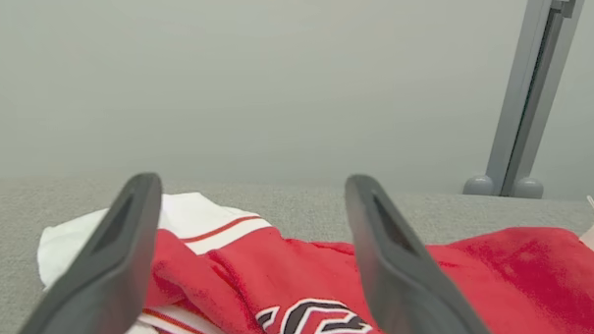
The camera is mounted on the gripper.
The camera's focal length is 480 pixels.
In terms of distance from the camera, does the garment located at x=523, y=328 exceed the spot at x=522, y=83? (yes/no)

No.

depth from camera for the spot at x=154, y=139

About 70.5 centimetres.

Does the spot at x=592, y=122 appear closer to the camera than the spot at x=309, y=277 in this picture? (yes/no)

No.

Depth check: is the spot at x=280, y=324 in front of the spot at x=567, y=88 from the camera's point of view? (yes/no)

Yes.

